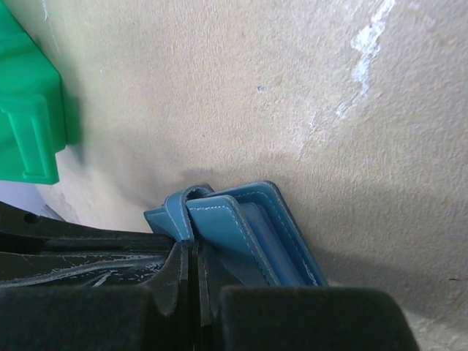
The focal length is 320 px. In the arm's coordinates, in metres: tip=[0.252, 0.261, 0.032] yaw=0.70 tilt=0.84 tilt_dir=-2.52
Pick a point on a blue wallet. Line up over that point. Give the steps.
Blue wallet: pixel (237, 217)
Going straight down, the gripper lands at: (195, 235)
Error right in the image ~ 0.020 m
Error up in the image ~ 0.029 m
Image right, in the arm's axes = (cos(yaw), sin(yaw)) = (cos(0.70), sin(0.70)) = (0.765, 0.644)
Image up, in the arm's axes = (-sin(yaw), cos(yaw)) = (-0.644, 0.765)
Move = error right * image right + error up * image up = 0.020 * (0.765, 0.644) + 0.029 * (-0.644, 0.765) = (-0.003, 0.035) m
Target = tip + move = (0.252, 0.261) + (-0.003, 0.035) = (0.249, 0.296) m
Distance to move = sqrt((-0.003)**2 + 0.035**2) = 0.035 m
Lined up already (within 0.02 m)? 0.035 >= 0.02, so no
